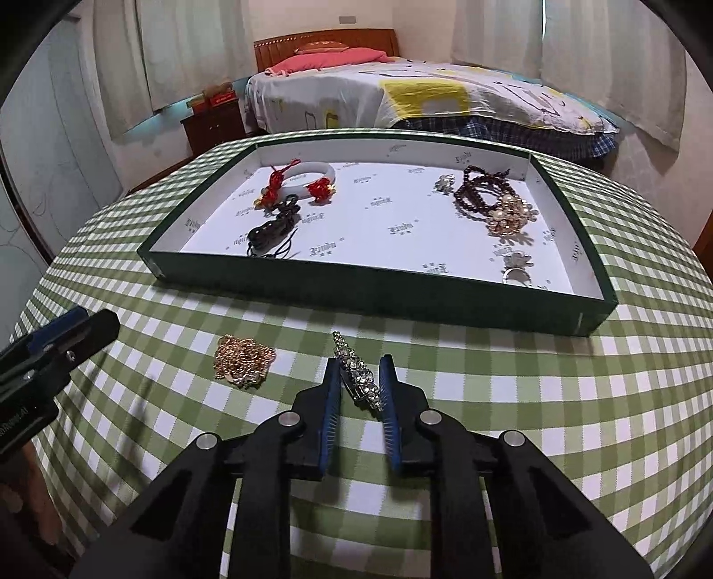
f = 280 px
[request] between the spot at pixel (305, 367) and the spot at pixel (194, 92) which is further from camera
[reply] the spot at pixel (194, 92)
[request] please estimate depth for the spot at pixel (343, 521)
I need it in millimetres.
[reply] 85 millimetres
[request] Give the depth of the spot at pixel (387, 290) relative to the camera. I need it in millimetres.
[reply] 133 millimetres
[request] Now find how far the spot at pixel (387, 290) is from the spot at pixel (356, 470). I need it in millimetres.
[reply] 85 millimetres
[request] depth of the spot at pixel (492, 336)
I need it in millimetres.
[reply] 136 millimetres
